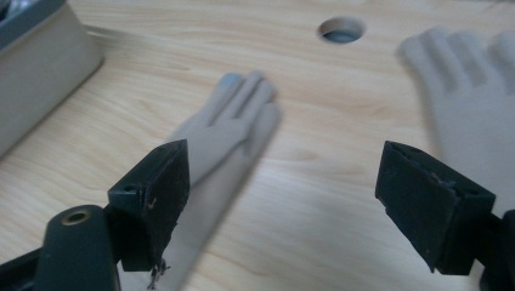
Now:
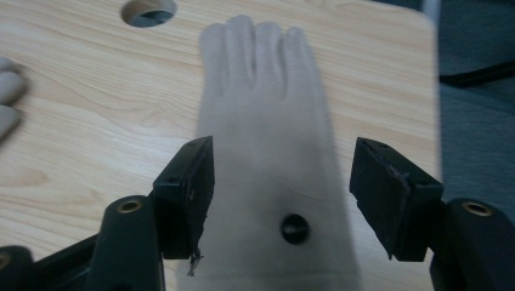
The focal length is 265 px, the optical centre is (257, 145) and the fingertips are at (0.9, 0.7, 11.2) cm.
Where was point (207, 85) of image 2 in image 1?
[428, 84]
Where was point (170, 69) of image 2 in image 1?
[381, 74]
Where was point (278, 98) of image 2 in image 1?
[505, 93]
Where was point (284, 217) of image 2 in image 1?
out of view
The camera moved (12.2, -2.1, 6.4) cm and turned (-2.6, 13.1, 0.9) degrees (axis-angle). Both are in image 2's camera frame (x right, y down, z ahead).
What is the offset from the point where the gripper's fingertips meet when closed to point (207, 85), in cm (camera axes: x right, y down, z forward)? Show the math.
Match in image 1: (428, 84)
Lens distortion: small
Corrected for the turn = (428, 84) rotated by (2.6, -13.1, -0.9) degrees = (352, 76)
Parallax in x = 352 - 207 = 145 px
Pixels from centre = 352 - 257 = 95 px
Depth = (focal length * move right - pixels from centre * move ahead) / parallax = (265 * 12.2 - 95 * 6.4) / 145 = (3233 - 608) / 145 = 2625 / 145 = 18.1 cm
Right of the camera = (x - centre x) * depth / focal length = (207 - 257) * 18.1 / 265 = -3.4 cm
Down from the camera = (y - centre y) * depth / focal length = (85 - 145) * 18.1 / 265 = -4.1 cm
From the fingertips = (right, down, depth) - fingertips = (-3.4, -4.1, 18.1) - (0.9, 0.7, 11.2) = (-4.3, -4.8, 6.9) cm
Is that point where the fingertips would close? no
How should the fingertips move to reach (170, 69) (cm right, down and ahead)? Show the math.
Match in image 1: (381, 74)
Lens distortion: small
Corrected for the turn = (381, 74) rotated by (2.6, -13.1, -0.9) degrees = (313, 65)
Parallax in x = 313 - 170 = 143 px
Pixels from centre = 313 - 257 = 56 px
Depth = (focal length * move right - pixels from centre * move ahead) / parallax = (265 * 12.2 - 56 * 6.4) / 143 = (3233 - 358.4) / 143 = 2874.6 / 143 = 20.1 cm
Right of the camera = (x - centre x) * depth / focal length = (170 - 257) * 20.1 / 265 = -6.6 cm
Down from the camera = (y - centre y) * depth / focal length = (69 - 145) * 20.1 / 265 = -5.8 cm
From the fingertips = (right, down, depth) - fingertips = (-6.6, -5.8, 20.1) - (0.9, 0.7, 11.2) = (-7.5, -6.5, 8.9) cm
Is that point where the fingertips would close? no
